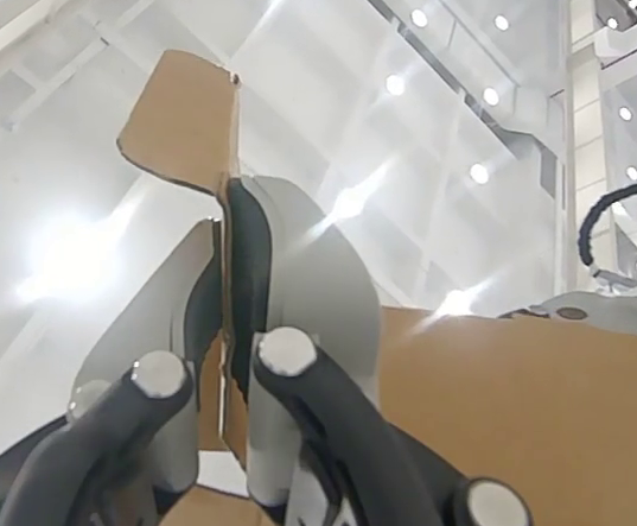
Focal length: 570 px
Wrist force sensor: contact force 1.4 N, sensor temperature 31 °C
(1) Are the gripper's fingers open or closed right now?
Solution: Closed on a cardboard flap
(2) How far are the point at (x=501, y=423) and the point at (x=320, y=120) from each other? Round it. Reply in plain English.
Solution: About 512 centimeters, straight-line.
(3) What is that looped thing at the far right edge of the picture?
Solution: a black, cord-like loop
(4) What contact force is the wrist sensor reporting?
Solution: 1.4 N
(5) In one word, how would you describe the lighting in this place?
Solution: Bright
